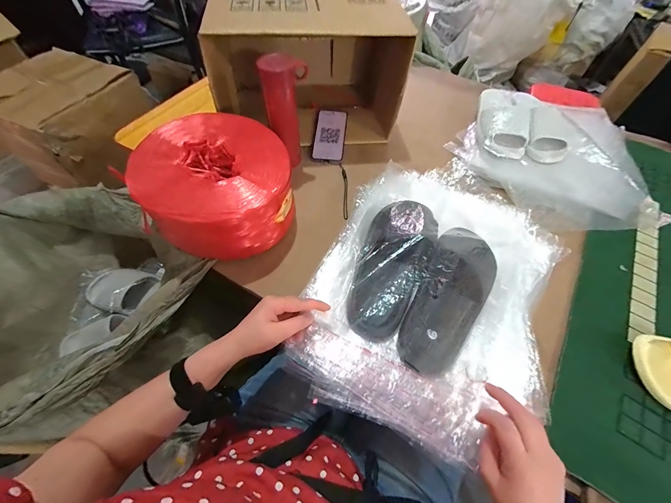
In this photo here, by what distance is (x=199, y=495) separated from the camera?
0.822ft

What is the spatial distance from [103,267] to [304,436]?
2.322ft

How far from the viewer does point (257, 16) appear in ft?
1.932

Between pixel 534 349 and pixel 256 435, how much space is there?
17.92 inches

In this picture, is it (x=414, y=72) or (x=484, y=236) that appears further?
(x=414, y=72)

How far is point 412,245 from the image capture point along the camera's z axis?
46.3 cm

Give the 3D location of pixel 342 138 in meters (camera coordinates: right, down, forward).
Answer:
(0.019, -0.290, 0.740)

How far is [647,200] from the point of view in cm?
63.8

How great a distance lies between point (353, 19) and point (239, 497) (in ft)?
2.621

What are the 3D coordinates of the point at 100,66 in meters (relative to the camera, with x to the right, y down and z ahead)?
(-1.097, -0.863, 1.345)

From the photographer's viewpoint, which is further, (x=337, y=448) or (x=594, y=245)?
(x=594, y=245)

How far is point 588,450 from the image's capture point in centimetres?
43.5

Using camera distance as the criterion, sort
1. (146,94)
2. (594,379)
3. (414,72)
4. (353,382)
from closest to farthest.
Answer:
(353,382) < (594,379) < (414,72) < (146,94)

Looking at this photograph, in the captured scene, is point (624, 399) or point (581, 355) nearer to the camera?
point (624, 399)

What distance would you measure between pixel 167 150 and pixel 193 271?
230mm

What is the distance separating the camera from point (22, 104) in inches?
46.82

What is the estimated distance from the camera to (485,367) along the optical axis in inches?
16.69

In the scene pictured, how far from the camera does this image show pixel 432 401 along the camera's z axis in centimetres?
40.5

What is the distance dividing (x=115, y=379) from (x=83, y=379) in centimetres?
8.5

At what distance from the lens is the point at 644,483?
398mm

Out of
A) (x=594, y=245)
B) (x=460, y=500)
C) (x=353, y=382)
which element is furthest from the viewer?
(x=460, y=500)

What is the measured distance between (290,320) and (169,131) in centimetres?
44.0

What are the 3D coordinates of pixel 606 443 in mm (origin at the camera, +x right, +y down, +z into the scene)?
(398, 282, 424)
